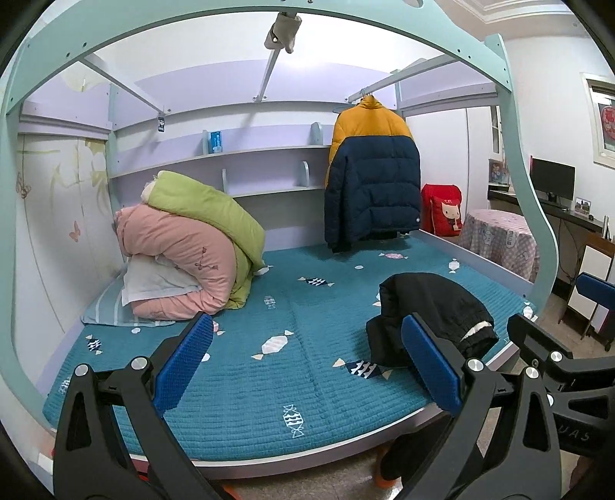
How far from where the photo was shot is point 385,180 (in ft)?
3.870

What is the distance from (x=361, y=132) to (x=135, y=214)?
1.087 meters

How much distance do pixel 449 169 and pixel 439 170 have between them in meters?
0.133

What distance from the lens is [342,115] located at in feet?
3.450

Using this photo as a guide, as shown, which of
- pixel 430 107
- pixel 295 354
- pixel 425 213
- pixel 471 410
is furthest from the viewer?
pixel 425 213

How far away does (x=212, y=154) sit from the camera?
3.472 ft

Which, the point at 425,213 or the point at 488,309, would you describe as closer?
the point at 488,309

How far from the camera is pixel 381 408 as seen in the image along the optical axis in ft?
1.483

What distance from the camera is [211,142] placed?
3.603ft

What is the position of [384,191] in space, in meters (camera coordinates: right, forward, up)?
(0.399, 1.193, 0.295)

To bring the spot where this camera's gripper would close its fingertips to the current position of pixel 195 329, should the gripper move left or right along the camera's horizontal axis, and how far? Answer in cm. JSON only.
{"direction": "left", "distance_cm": 5.2}

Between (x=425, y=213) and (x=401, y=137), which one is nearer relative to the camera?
(x=401, y=137)

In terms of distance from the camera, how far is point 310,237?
4.908ft

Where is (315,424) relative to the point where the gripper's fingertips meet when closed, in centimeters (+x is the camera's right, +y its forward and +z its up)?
(1.5, 29.8, -36.6)

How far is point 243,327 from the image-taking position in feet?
2.575

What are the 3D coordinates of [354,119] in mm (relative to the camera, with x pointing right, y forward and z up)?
(228, 1051, 637)

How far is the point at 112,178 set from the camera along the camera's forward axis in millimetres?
963

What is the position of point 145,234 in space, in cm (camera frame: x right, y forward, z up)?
(-61.1, 73.0, 4.9)

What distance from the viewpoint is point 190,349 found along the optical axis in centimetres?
9.0

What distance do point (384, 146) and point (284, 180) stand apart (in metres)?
0.588

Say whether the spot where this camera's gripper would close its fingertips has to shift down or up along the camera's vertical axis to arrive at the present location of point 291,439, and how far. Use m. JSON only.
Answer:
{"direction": "down", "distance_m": 0.384}

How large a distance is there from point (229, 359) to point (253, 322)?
0.193m

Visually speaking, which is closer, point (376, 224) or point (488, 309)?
point (488, 309)

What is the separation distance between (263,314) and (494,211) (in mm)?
1490

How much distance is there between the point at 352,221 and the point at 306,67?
3.208 feet

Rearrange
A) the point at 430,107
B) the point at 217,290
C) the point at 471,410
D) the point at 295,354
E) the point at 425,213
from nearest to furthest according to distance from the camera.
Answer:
the point at 471,410 → the point at 295,354 → the point at 217,290 → the point at 430,107 → the point at 425,213

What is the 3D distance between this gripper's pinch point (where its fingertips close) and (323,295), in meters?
0.850
